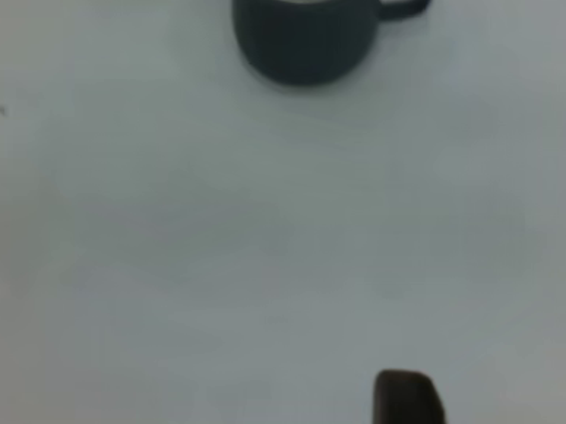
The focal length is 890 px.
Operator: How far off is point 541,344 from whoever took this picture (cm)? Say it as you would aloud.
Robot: Fifty centimetres.
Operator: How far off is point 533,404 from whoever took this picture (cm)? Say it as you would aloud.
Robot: Forty-nine centimetres.
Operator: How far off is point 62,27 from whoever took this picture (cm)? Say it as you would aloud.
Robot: Sixty-one centimetres.
